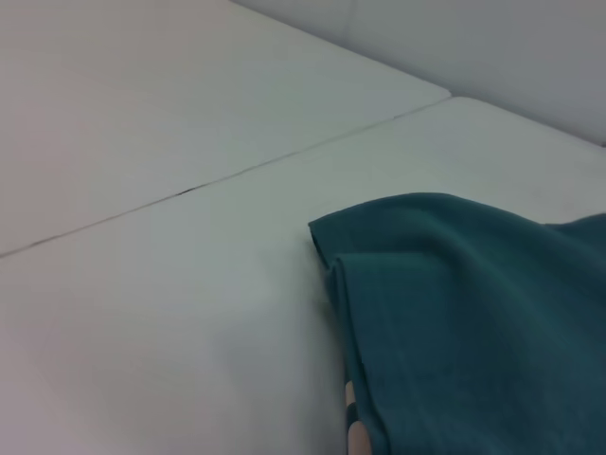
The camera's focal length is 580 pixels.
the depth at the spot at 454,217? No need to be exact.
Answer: 13 inches
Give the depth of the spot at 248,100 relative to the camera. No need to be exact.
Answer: 23 inches
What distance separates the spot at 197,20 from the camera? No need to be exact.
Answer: 32 inches
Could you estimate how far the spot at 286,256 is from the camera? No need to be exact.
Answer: 14 inches
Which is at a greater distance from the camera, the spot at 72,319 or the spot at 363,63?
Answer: The spot at 363,63
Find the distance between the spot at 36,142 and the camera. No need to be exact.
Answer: 17 inches
